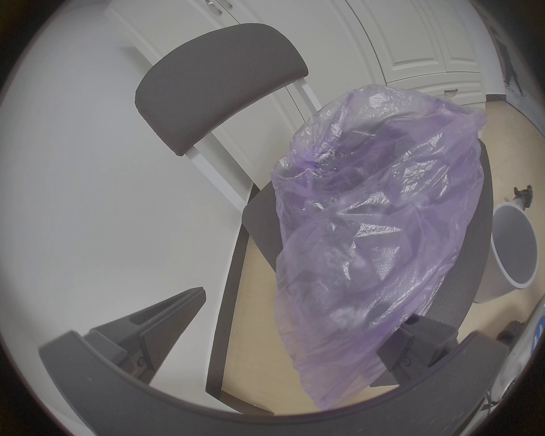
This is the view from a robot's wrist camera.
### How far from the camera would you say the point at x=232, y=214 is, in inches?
36.2 in

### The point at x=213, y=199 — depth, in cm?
81.8 cm

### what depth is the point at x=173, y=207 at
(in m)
0.585 m

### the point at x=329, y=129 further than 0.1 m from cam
yes

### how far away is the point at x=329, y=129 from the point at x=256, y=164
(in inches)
23.2 in

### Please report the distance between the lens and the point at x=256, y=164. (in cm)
75.2 cm

